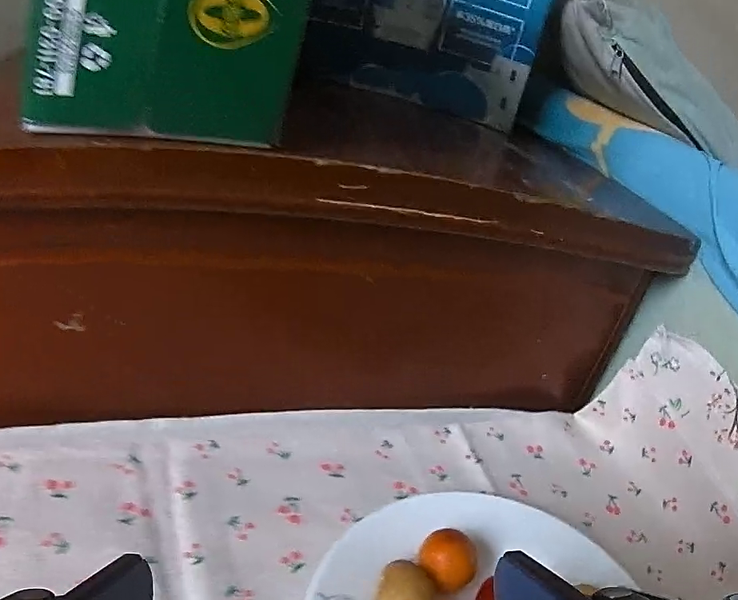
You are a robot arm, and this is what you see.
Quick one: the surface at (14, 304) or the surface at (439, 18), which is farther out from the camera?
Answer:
The surface at (439, 18)
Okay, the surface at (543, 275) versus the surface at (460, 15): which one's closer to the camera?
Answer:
The surface at (543, 275)
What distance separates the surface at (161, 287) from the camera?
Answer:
28.2 centimetres
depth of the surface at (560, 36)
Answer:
48.7 centimetres
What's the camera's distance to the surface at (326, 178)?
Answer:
26.7 centimetres
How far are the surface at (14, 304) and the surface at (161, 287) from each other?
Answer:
7.5 centimetres
